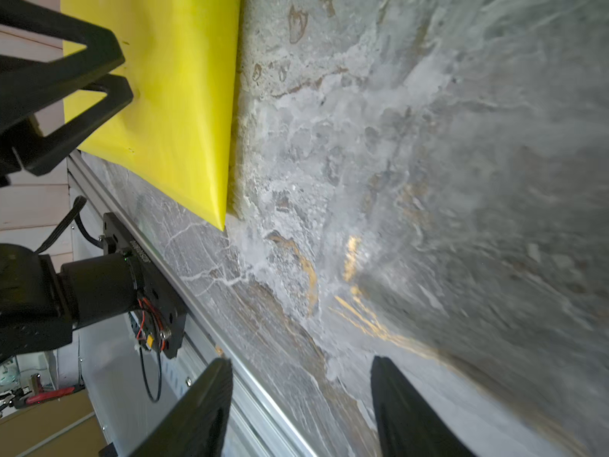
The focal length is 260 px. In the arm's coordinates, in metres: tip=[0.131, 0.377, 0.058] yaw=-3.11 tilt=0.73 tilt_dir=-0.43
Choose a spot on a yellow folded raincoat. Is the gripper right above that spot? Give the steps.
Yellow folded raincoat: pixel (174, 99)
Going straight down, the gripper lands at: (365, 321)
Offset right in the picture ≈ -0.128 m
Offset up in the picture ≈ 0.114 m
Picture right, in the arm's axes = (cos(yaw), sin(yaw)) = (cos(-3.11), sin(-3.11)) = (-1.000, -0.032)
Picture up, in the arm's axes = (-sin(yaw), cos(yaw)) = (0.032, -1.000)
Move = offset right × picture right + offset up × picture up = -0.128 × (-1.000, -0.032) + 0.114 × (0.032, -1.000) = (0.132, -0.110) m
Target = tip + move = (0.131, 0.377) + (0.132, -0.110) = (0.263, 0.267) m
Distance to move = √(0.132² + (-0.110)²) = 0.172 m
Lined up (within 0.02 m)? 0.172 ≥ 0.02, so no
